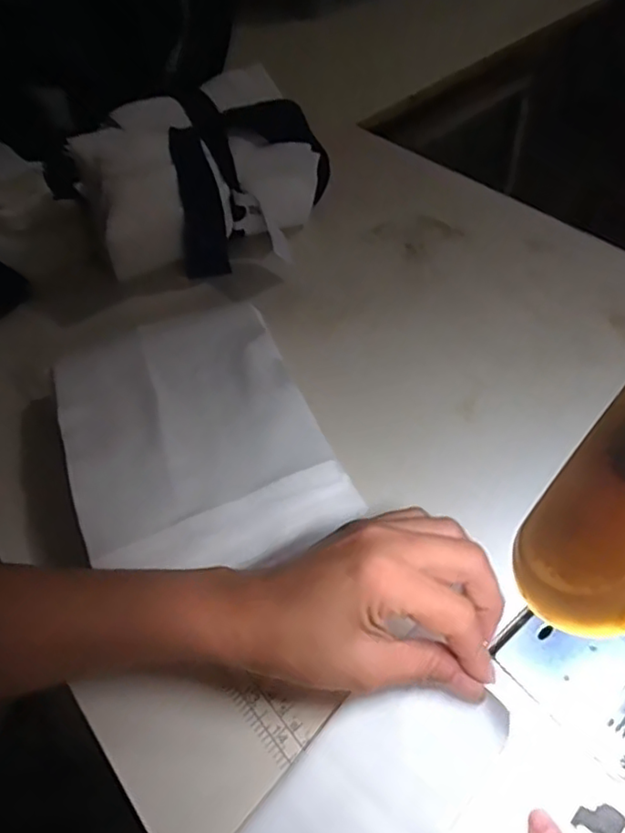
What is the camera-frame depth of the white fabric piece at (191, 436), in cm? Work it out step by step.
Opposite edges: (89, 561), (358, 493)
Physical size across the line of sight ≈ 18.5 cm
Size in pixels = √((358 - 89)² + (561 - 493)²) = 277 px
Focal length ≈ 620 px
Distance = focal length × physical size / size in pixels = 620 × 18.5 / 277 = 41.4 cm
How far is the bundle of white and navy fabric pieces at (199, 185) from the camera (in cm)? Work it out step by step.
Opposite edges: (95, 228), (326, 151)
Physical size across the line of sight ≈ 21.4 cm
Size in pixels = √((326 - 95)² + (228 - 151)²) = 243 px
Distance = focal length × physical size / size in pixels = 620 × 21.4 / 243 = 54.6 cm
